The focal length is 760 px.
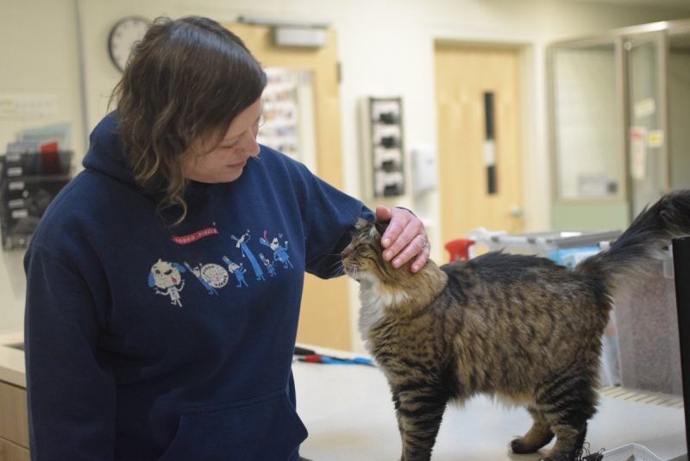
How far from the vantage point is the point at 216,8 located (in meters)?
4.13

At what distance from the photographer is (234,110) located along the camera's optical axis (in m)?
1.16

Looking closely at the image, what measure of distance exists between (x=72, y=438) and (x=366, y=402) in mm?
845

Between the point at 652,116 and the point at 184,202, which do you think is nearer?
the point at 184,202

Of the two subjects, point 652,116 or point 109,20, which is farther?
point 652,116

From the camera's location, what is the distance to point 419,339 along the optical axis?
1.38m

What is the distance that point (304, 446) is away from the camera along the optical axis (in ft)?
5.20

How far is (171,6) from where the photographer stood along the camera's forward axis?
3994 millimetres

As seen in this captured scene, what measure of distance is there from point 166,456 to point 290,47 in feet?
11.2

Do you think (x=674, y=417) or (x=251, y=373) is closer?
(x=251, y=373)

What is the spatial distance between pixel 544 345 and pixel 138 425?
72cm

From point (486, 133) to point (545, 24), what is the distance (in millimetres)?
974

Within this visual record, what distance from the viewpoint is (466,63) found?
5.39 metres

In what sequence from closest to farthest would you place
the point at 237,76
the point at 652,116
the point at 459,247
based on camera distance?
1. the point at 237,76
2. the point at 459,247
3. the point at 652,116

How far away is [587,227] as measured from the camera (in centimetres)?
551

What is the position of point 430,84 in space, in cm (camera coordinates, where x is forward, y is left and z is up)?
(505, -57, 98)

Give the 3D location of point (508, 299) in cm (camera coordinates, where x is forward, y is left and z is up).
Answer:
(141, -31, -13)

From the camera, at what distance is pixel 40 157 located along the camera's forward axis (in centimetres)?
359

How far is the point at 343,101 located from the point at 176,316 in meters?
3.57

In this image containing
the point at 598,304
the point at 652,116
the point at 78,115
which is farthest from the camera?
the point at 652,116

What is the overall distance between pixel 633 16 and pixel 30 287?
6275 millimetres

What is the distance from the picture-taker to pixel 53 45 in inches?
143

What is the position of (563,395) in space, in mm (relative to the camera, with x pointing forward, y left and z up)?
(1352, -391, -295)
